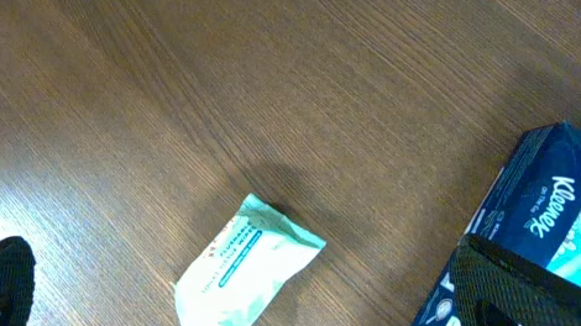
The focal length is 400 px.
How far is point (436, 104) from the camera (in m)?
0.341
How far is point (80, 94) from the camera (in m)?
0.378
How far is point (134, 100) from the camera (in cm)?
37.0
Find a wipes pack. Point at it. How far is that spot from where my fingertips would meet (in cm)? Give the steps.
Where the fingertips would meet: at (254, 259), depth ≈ 9.5 cm
Wipes pack: at (261, 250), depth ≈ 28.7 cm
Ahead = object depth − fingertip depth = 28.7 − 9.5 = 19.2 cm
Right of the fingertips ≈ 0.3 cm
Down from the fingertips ≈ 6.1 cm
Straight-line distance = √(ahead² + right² + down²) = √(19.2² + 0.3² + 6.1²) = 20.1 cm
